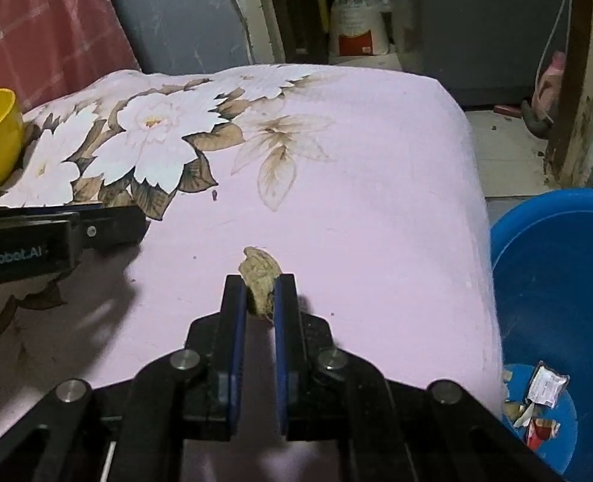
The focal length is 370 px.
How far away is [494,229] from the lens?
0.833 feet

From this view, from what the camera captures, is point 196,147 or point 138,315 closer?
point 138,315

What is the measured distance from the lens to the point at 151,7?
0.529 m

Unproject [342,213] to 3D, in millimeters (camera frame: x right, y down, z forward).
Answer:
(19, -11, 155)

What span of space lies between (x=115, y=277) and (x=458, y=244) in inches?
6.24

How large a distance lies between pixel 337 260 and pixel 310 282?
0.046 feet

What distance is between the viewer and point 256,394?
11.6 centimetres

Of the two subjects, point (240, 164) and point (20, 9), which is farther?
point (20, 9)

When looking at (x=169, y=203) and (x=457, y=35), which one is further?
(x=457, y=35)

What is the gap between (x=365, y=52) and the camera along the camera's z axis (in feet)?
4.452

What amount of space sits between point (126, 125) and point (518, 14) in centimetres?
103.2

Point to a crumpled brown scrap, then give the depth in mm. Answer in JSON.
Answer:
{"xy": [259, 273], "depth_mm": 130}

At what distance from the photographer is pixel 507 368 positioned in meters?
0.406

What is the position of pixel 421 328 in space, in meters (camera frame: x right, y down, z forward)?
(0.044, 0.031, 0.121)

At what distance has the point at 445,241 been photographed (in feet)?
0.469

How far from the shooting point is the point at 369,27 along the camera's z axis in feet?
4.232

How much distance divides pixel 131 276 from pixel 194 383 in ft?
0.358

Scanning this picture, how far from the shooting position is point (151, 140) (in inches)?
8.51
